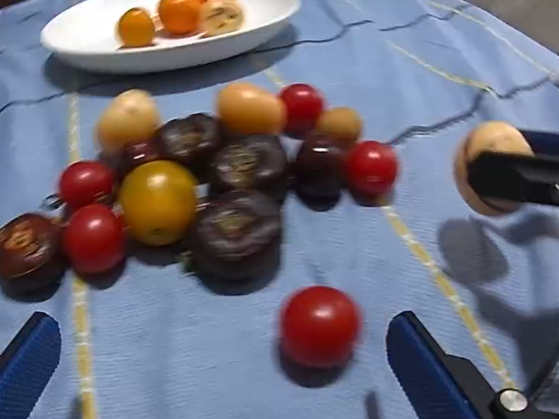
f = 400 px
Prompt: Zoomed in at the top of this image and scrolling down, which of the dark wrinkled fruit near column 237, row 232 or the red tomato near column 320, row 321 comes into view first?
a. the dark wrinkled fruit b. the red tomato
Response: a

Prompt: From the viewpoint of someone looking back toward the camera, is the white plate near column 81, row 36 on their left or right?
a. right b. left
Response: a

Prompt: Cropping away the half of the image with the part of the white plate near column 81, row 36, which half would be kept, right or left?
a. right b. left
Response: a

